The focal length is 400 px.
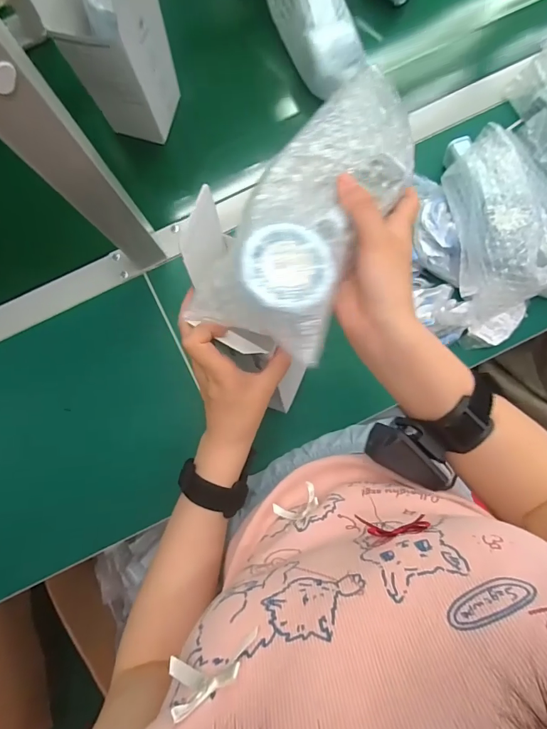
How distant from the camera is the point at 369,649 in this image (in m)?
0.17

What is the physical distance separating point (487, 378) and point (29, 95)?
348mm

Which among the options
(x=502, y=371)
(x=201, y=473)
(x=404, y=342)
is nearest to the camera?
(x=404, y=342)

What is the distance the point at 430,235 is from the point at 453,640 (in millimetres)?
432

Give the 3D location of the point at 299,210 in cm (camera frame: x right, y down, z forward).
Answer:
(1.7, -10.0, 26.3)

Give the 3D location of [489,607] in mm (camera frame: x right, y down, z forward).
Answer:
(92, 103, 171)

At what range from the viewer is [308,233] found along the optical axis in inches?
10.15

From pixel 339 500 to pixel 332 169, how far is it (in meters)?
0.24

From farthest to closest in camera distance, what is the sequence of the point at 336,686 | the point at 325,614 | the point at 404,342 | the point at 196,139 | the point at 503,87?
1. the point at 196,139
2. the point at 503,87
3. the point at 404,342
4. the point at 325,614
5. the point at 336,686

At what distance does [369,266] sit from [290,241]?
0.184 feet

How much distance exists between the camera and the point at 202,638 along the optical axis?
205 mm

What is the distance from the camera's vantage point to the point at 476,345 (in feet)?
1.72

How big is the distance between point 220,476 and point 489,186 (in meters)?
0.42

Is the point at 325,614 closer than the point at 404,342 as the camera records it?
Yes

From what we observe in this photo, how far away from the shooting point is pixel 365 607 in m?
0.19

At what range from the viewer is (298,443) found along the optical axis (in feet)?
1.61

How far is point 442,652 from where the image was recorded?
0.17 metres

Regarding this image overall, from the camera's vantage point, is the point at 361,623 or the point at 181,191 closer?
the point at 361,623

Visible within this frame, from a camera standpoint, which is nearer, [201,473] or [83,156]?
[83,156]

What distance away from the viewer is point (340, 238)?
0.27 m

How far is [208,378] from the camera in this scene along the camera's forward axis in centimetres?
32.5

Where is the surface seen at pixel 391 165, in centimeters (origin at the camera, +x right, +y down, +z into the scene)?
(8.3, -14.1, 28.7)

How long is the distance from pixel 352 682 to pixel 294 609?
40mm
